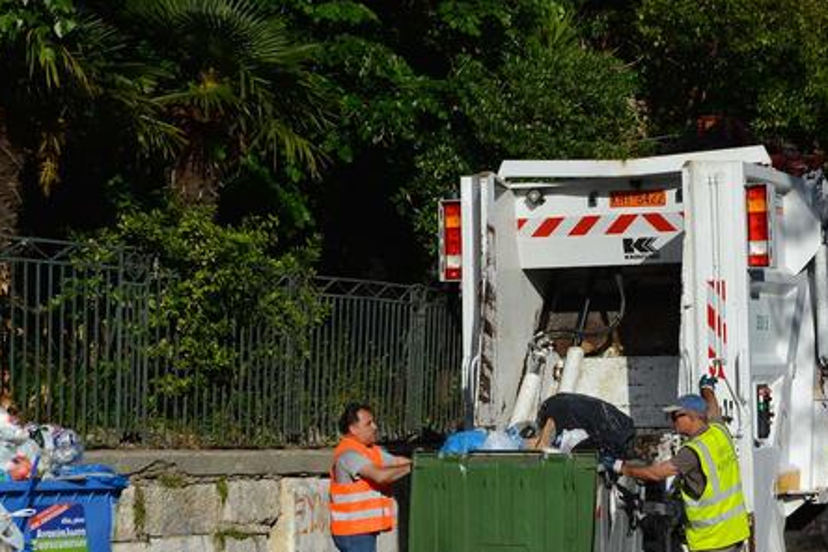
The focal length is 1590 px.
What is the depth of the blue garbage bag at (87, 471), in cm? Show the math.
Endpoints: (57, 473), (118, 472)
Real span ~ 31.2 cm
Span in the image = sqrt((118 - 57)**2 + (473 - 472)**2) = 61 px
Depth = focal length * real span / span in the image = 1590 * 31.2 / 61 = 813.2 cm
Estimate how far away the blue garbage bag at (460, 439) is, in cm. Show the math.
Endpoints: (441, 445), (485, 439)
Real span ~ 24.9 cm
Span in the image = sqrt((485 - 441)**2 + (445 - 439)**2) = 44 px
Depth = focal length * real span / span in the image = 1590 * 24.9 / 44 = 899.8 cm
